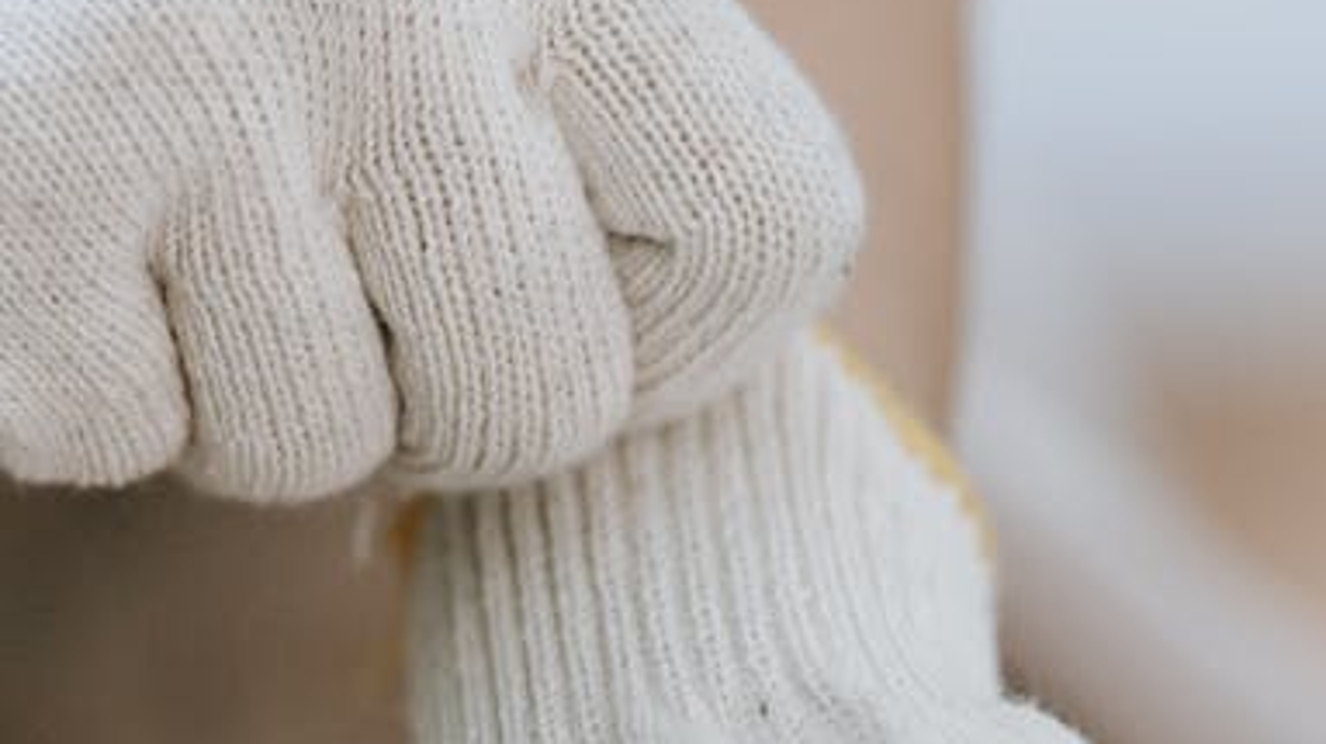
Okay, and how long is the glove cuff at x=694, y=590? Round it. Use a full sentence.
The longest measurement of the glove cuff at x=694, y=590 is around 7 centimeters.
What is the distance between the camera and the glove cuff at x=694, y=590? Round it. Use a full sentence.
In this image, the depth of the glove cuff at x=694, y=590 is roughly 61 centimeters.
